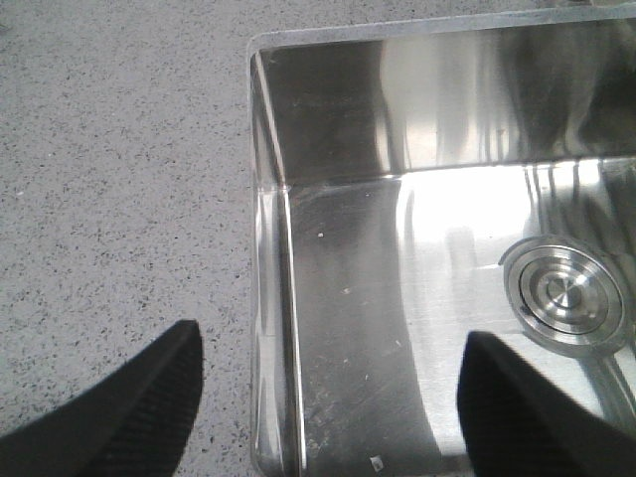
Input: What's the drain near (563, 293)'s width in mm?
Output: Probably around 113 mm.
